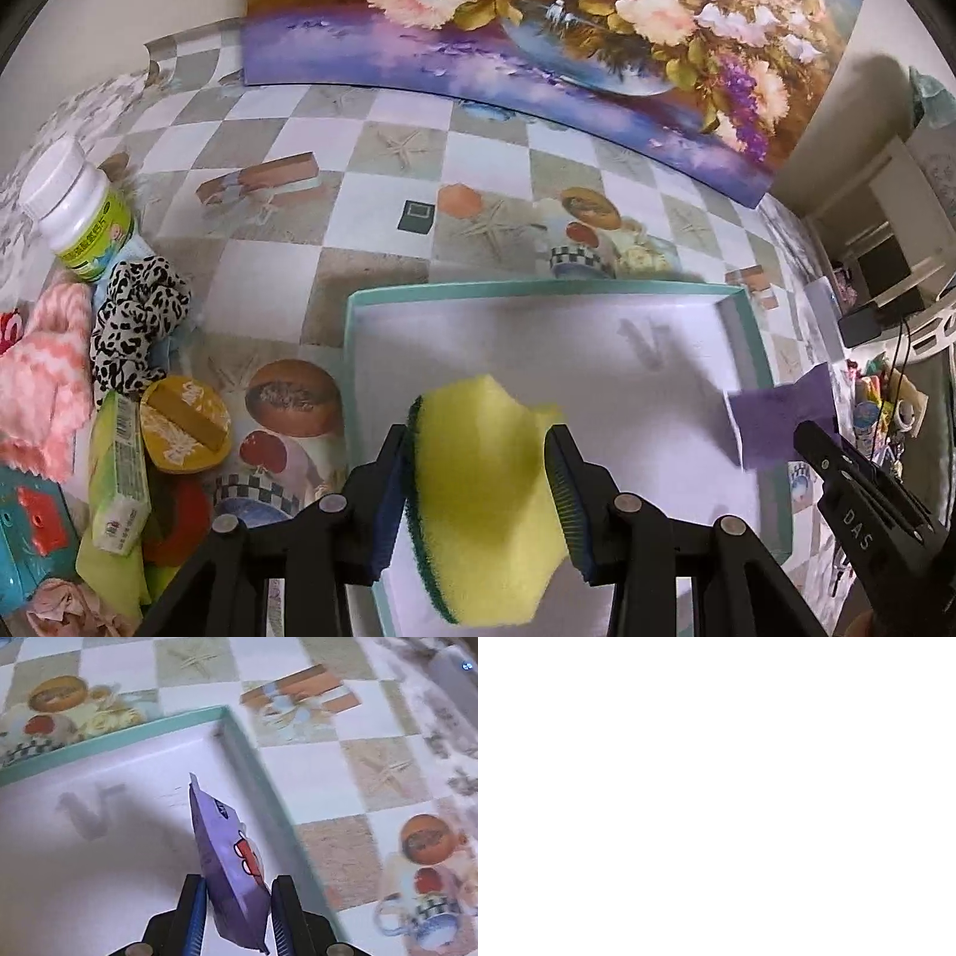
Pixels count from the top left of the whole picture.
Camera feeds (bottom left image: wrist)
Tell me the width of the purple packet at pixel 231,875 in the real world. Use mm. Tell me briefly. -> Maybe 21 millimetres.
